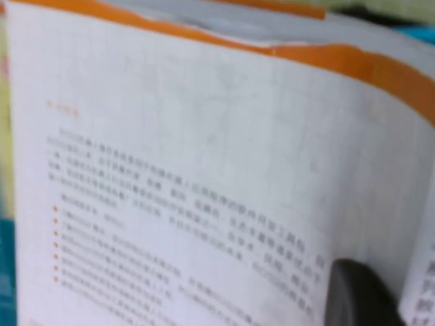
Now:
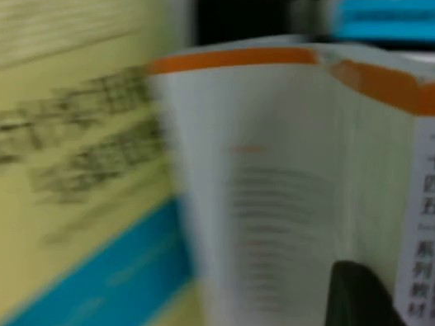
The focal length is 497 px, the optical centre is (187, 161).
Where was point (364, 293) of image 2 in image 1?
on the gripper
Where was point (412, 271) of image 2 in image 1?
moved
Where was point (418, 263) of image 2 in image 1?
moved
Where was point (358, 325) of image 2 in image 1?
on the gripper
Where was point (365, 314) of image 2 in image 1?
on the gripper
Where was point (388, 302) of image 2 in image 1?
on the gripper
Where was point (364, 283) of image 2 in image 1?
on the gripper
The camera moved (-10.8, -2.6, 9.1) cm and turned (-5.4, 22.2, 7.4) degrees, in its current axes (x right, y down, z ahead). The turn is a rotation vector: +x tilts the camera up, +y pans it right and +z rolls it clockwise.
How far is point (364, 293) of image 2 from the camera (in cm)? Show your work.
Same point in image 1: it moves with the camera, so can't triangulate
Estimated depth ~ 9.7 cm
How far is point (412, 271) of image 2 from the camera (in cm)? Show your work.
Same point in image 1: it moved, so can't triangulate
Estimated depth ~ 9.9 cm
